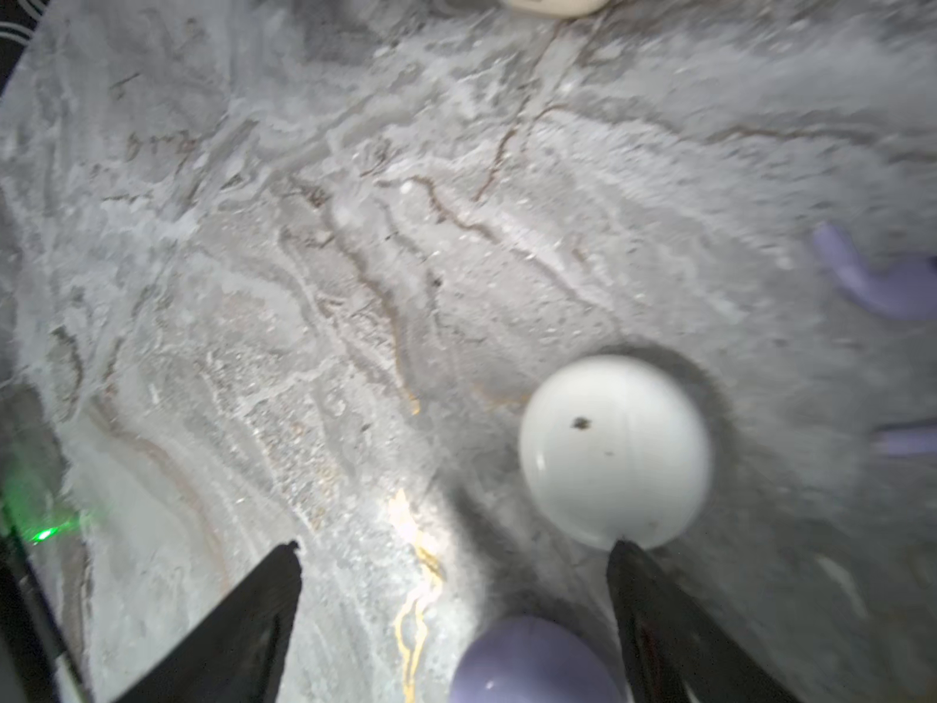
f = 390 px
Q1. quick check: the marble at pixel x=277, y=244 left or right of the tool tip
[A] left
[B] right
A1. [A]

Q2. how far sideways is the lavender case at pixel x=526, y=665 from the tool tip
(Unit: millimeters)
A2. right by 20 mm

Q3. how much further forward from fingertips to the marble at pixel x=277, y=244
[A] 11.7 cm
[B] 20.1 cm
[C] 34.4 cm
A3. [A]

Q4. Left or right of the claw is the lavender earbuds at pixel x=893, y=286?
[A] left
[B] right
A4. [B]

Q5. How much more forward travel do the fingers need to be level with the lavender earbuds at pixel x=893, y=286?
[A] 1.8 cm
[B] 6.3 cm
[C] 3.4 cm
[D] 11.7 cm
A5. [C]

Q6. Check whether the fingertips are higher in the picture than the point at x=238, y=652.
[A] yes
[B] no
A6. [A]

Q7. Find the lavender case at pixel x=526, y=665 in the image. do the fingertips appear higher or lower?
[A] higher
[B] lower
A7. [A]

